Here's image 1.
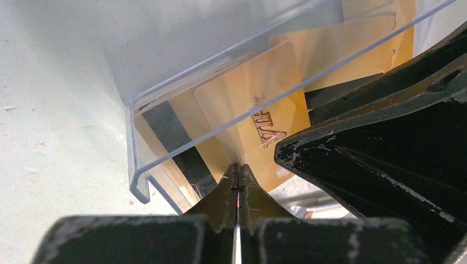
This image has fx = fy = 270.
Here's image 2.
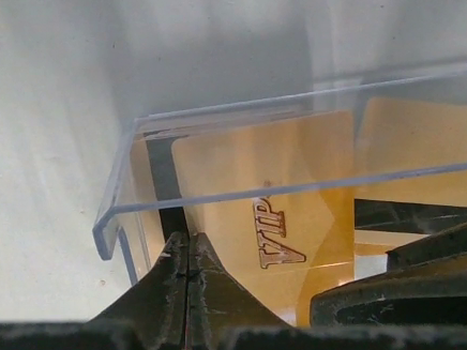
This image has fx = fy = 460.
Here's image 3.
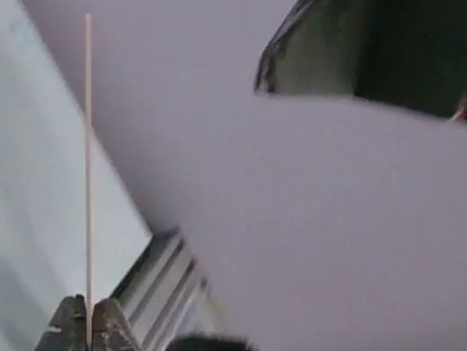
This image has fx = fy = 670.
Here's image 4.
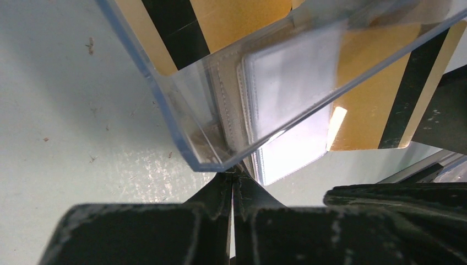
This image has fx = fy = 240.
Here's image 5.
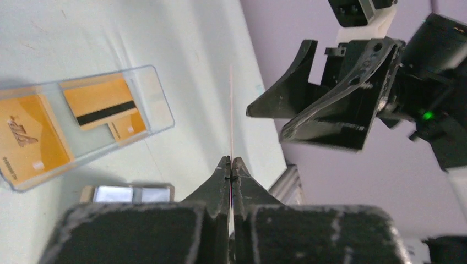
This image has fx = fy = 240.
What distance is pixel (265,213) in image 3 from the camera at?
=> Depth: 79.9 cm.
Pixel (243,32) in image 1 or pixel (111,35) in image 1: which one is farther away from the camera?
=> Pixel (243,32) in image 1 is the farther one.
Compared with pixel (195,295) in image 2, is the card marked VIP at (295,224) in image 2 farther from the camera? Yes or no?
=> yes
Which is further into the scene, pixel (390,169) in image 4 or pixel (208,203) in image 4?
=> Pixel (390,169) in image 4 is deeper.
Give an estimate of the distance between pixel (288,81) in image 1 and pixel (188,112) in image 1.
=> I'd say 5.6 cm.
